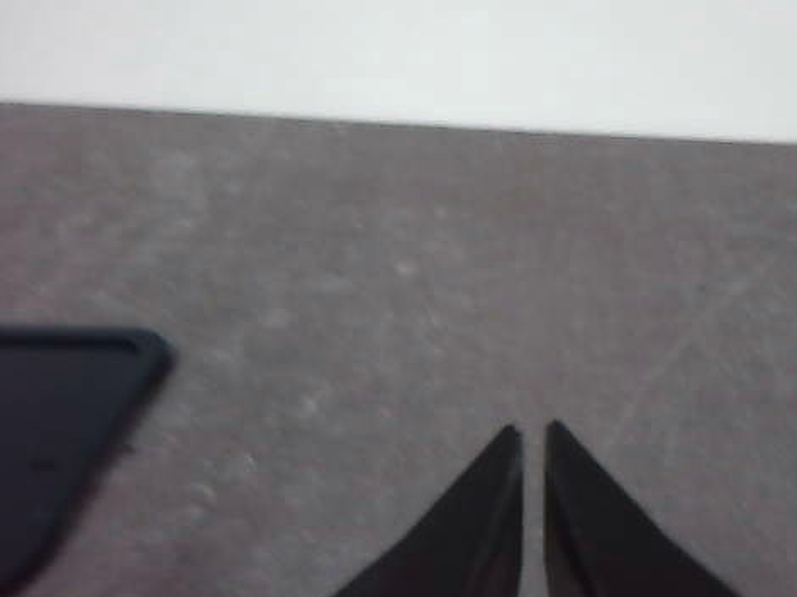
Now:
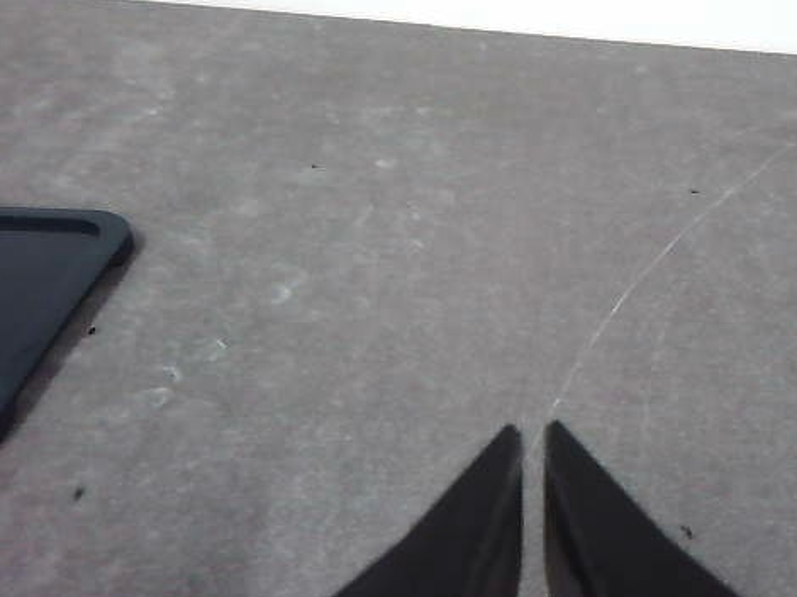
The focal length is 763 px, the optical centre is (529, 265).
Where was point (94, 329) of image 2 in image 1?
[132, 449]
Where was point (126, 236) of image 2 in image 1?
[162, 353]
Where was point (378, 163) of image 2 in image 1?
[400, 269]
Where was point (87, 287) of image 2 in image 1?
[126, 406]
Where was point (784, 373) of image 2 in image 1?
[792, 478]
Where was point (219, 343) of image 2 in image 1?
[249, 459]
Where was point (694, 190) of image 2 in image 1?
[702, 287]
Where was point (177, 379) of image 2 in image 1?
[209, 497]
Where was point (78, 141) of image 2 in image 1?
[118, 256]
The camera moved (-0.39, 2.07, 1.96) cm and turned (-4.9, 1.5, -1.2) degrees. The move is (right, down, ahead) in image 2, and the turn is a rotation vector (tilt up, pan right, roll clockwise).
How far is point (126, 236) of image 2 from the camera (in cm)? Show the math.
Match in image 1: (162, 353)
Lens distortion: small
With the camera's turn undone = (162, 353) rotated by (4.9, -1.5, 1.2) degrees = (138, 280)
Parallax in y = 280 - 236 = 44 px
Pixels from centre = 280 - 265 = 15 px
Depth = (focal length · move down - pixels from centre · move ahead) / parallax = (763 · 2.07 - 15 · 1.96) / 44 = (1579.41 - 29.4) / 44 = 1550.01 / 44 = 35.2 cm
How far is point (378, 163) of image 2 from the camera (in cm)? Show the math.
Match in image 1: (400, 269)
Lens distortion: small
With the camera's turn undone = (400, 269) rotated by (4.9, -1.5, 1.2) degrees = (380, 201)
Parallax in y = 201 - 163 = 38 px
Pixels from centre = 201 - 265 = -64 px
Depth = (focal length · move down - pixels from centre · move ahead) / parallax = (763 · 2.07 - (-64) · 1.96) / 38 = (1579.41 - (-125.44)) / 38 = 1704.85 / 38 = 44.9 cm
